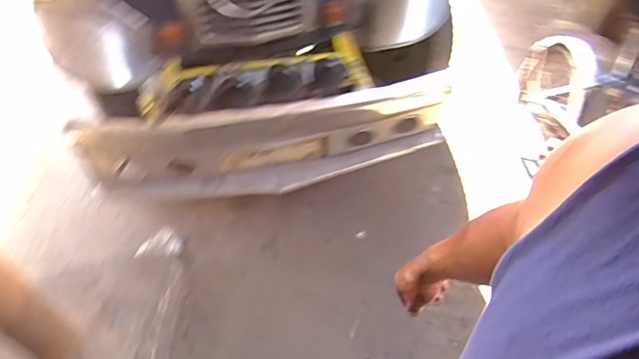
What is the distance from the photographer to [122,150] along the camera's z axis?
1.631m

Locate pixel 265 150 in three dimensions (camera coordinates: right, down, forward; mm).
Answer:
(-198, -106, 1751)

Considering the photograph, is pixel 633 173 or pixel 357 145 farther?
pixel 357 145

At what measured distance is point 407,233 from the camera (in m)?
1.946

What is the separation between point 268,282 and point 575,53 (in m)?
1.430

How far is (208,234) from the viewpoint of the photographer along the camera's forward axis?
185.6 cm

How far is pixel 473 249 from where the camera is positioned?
0.566 metres

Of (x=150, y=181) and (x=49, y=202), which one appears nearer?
(x=150, y=181)

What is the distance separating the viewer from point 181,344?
155.8 centimetres

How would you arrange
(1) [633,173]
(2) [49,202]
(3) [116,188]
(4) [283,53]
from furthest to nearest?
(2) [49,202]
(4) [283,53]
(3) [116,188]
(1) [633,173]

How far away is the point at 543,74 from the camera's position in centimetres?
196.7

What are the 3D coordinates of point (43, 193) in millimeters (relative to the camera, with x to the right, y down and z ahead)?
(-1271, 65, 2182)

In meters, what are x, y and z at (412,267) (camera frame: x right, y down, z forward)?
(0.147, 0.138, 0.747)

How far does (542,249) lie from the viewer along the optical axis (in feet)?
0.868

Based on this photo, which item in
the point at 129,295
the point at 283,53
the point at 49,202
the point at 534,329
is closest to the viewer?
the point at 534,329

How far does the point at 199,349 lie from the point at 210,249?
0.423m

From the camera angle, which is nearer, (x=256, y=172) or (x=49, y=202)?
(x=256, y=172)

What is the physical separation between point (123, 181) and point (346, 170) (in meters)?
0.829

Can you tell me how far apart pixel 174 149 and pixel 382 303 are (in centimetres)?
89.8

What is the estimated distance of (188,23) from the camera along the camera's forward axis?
1708mm

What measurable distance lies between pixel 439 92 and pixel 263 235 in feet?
2.833

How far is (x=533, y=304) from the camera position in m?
0.265

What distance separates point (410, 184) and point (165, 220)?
988 mm
